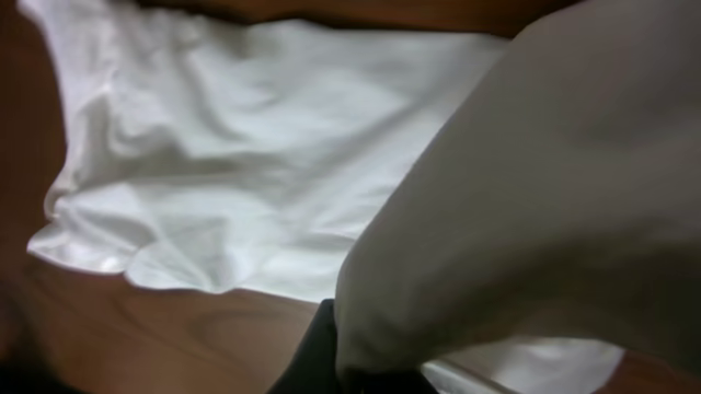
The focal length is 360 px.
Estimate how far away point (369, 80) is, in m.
0.215
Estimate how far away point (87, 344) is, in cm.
38.1
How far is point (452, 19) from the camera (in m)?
0.193
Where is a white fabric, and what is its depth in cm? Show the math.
Location: (252, 130)
Endpoints: (239, 287), (263, 25)
Size in pixels = √((263 − 239)² + (287 − 25)²) = 263 px
Real size ≈ 19.5 cm
Distance from the camera = focal length × real size ÷ size in pixels = 360 × 19.5 ÷ 263 = 26.7 cm
